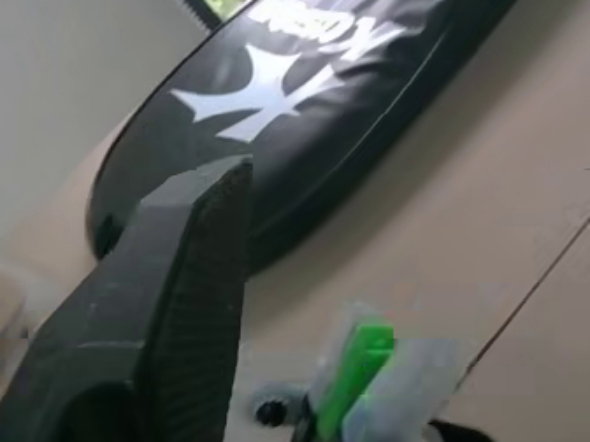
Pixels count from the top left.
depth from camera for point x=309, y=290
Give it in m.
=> approx. 0.314 meters
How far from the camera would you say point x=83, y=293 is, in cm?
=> approx. 7.0 centimeters
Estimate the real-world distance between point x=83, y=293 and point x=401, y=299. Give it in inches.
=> approx. 8.6 inches
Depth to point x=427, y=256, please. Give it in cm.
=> approx. 28.5 centimeters
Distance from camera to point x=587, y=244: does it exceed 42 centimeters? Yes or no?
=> no
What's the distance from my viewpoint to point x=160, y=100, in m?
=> approx. 0.429 meters
